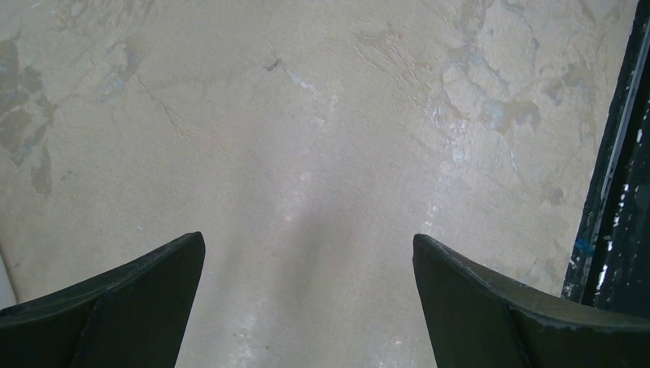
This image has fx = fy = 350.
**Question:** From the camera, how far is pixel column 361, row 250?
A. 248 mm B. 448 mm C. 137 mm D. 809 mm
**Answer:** A.

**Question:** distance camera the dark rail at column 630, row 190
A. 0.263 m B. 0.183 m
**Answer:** A.

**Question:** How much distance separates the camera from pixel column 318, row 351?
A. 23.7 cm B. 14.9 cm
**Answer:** A.

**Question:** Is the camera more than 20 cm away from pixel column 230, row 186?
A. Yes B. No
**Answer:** A.

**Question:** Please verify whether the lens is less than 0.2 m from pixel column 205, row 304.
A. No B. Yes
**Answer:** A.

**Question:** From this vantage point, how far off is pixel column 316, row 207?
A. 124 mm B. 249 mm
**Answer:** B.

